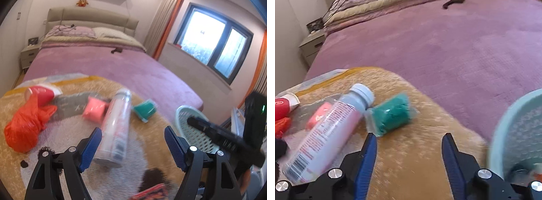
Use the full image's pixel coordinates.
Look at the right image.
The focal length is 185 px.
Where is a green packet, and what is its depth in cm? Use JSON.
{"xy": [390, 116], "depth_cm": 22.7}
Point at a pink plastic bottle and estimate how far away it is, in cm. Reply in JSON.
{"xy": [328, 134], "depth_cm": 21.0}
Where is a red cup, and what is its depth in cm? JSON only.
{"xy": [278, 108], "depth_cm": 29.2}
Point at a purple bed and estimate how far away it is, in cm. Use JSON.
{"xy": [486, 44], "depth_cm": 71.1}
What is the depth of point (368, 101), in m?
0.260
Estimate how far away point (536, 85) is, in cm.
48.1
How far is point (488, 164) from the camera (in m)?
0.198
